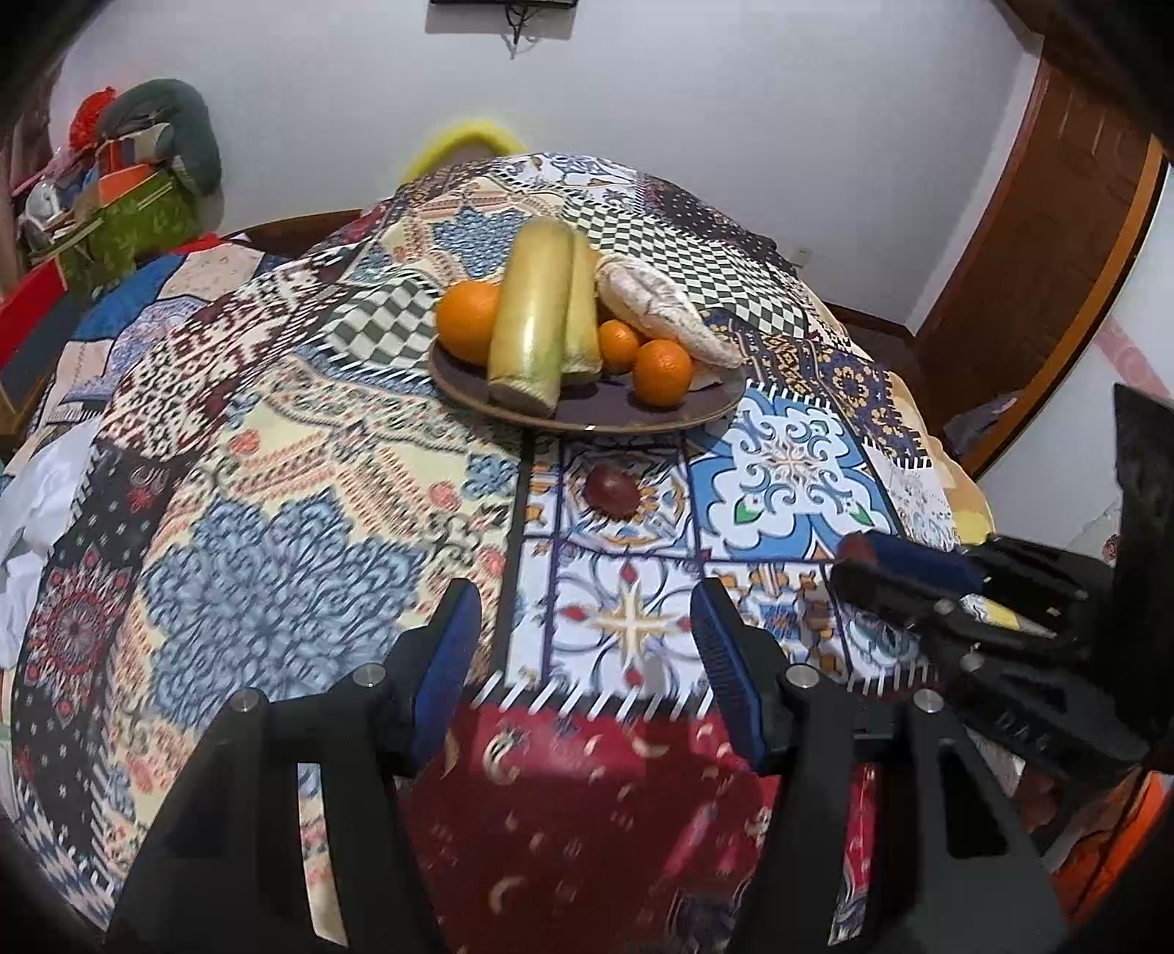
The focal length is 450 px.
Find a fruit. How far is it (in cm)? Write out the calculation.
Position in the image: (662, 372)
Edges: (662, 340), (662, 407)
Size in the image = 407 - 340 = 67 px
Actual size: about 3.7 cm
Distance = focal length * actual size / size in the image = 450 * 3.7 / 67 = 24.9 cm
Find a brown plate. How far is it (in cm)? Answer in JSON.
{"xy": [588, 409], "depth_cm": 24.2}
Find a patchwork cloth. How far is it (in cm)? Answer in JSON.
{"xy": [283, 498], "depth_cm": 16.8}
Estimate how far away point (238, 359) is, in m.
0.22
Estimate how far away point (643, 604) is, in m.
0.18
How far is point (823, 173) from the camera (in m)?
1.21
